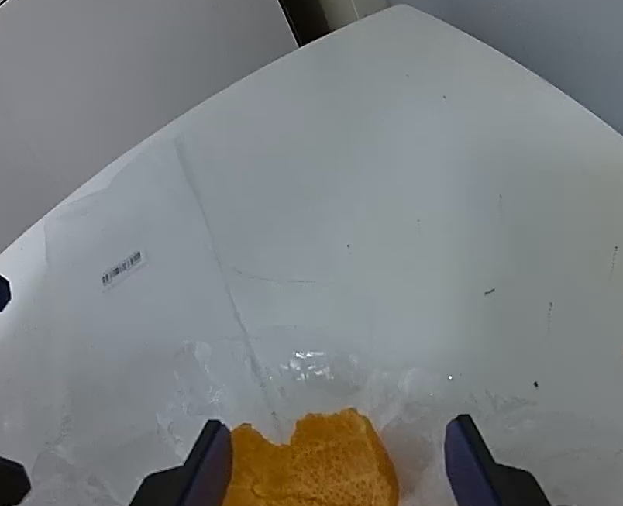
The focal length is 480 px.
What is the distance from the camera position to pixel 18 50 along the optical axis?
309 millimetres

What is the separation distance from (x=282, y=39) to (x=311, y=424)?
0.37m

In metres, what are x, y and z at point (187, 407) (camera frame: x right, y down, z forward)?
(-0.049, 0.059, 0.175)

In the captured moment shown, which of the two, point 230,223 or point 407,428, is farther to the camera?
point 230,223

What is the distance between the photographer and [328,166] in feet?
0.73

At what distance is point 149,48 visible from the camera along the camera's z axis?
36.2cm

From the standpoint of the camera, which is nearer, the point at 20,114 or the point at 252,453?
the point at 252,453

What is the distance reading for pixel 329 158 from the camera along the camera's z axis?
0.23 meters

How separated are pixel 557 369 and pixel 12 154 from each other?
1.435 feet

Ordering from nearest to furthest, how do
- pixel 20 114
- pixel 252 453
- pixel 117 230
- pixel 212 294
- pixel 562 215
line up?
pixel 252 453, pixel 562 215, pixel 212 294, pixel 117 230, pixel 20 114

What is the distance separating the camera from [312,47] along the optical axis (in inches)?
11.61

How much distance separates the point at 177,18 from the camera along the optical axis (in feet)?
1.16

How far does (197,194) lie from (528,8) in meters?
0.21

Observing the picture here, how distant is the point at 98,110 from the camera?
14.85 inches

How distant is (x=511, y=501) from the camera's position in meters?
0.08

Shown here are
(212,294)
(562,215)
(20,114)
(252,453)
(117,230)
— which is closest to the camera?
(252,453)

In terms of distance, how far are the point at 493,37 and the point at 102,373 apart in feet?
0.96

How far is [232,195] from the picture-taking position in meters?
0.23

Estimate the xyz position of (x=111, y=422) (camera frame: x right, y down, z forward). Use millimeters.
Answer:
(-87, 70, 183)

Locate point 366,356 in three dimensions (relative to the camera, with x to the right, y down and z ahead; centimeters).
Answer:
(1.9, 3.6, 16.2)

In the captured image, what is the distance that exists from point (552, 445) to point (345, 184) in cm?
13.9

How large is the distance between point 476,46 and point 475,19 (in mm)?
44

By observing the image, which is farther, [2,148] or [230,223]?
[2,148]
